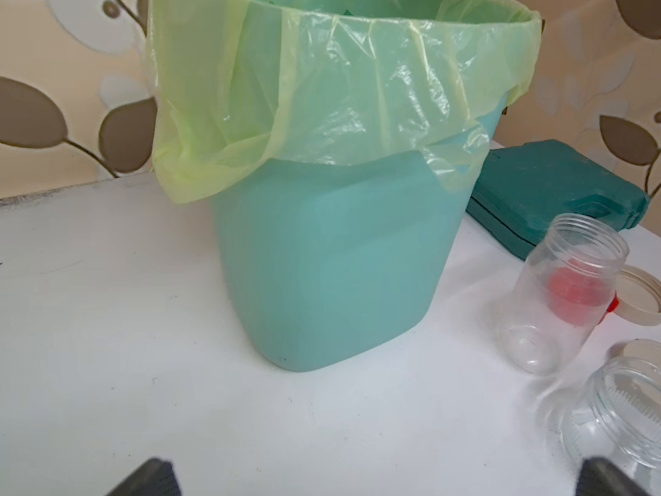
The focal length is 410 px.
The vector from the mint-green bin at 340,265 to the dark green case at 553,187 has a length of 39.5 centimeters.
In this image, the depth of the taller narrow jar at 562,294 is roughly 33.0 centimeters.
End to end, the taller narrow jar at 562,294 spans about 14.2 centimeters.
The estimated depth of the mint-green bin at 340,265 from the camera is 27.3 centimeters.
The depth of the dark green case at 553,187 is 55.4 centimeters.
